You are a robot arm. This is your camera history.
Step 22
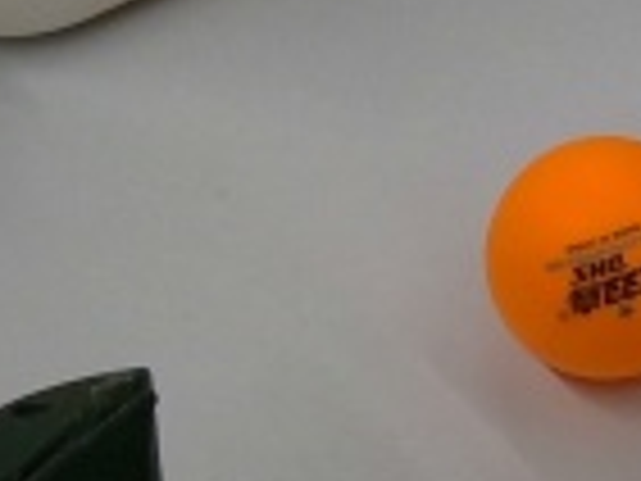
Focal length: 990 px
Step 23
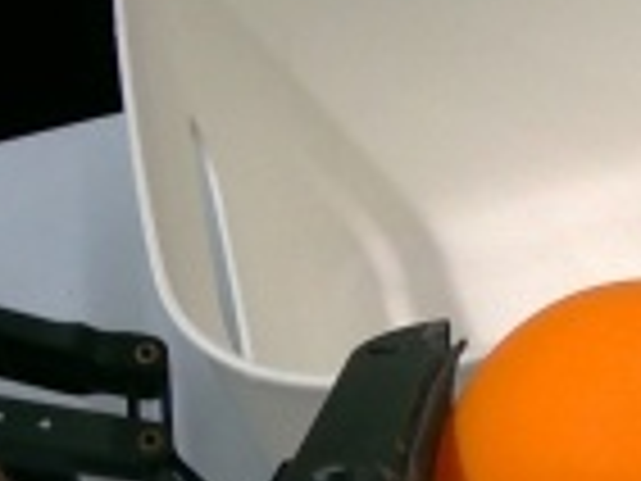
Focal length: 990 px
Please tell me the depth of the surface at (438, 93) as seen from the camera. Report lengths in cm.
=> 32.8 cm
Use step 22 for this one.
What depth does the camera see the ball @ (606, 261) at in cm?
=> 14.2 cm
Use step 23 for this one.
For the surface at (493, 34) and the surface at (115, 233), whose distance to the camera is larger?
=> The surface at (115, 233)
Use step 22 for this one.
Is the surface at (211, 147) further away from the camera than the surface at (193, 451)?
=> Yes
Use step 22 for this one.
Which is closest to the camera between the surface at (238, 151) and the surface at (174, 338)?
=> The surface at (174, 338)
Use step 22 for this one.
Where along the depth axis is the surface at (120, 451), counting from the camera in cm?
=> 7.4 cm
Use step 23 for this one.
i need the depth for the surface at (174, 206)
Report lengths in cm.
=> 20.2 cm
